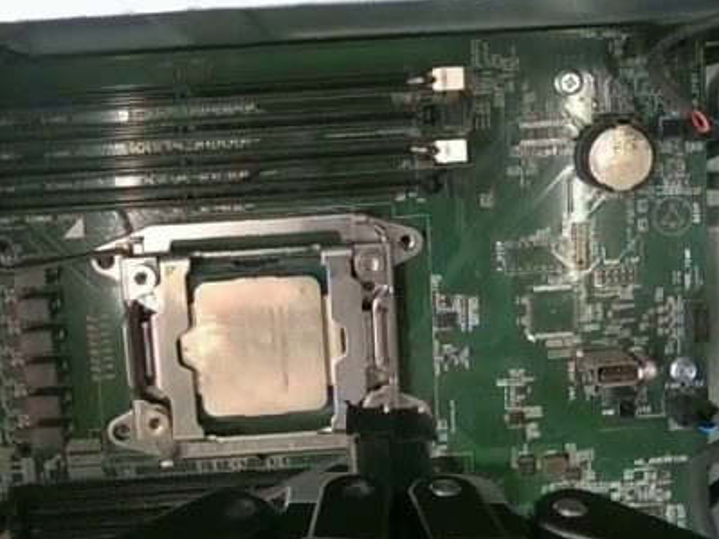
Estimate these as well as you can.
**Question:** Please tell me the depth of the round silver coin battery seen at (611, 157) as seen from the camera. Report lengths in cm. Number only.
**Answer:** 22

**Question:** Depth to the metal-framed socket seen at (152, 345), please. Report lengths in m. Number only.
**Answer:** 0.22

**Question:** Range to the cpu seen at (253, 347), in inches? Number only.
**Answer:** 9

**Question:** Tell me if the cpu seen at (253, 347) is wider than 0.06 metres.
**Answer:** No

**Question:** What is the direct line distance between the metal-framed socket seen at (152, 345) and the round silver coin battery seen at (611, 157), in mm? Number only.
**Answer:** 155

